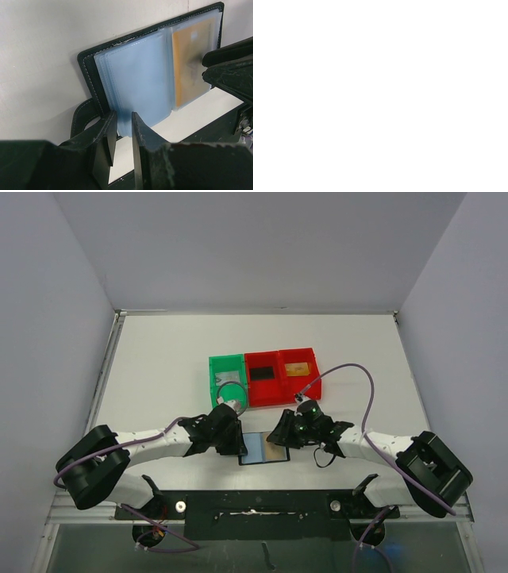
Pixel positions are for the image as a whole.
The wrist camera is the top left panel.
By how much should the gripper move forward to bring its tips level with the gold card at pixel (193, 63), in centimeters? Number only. 5.0
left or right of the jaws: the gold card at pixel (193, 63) right
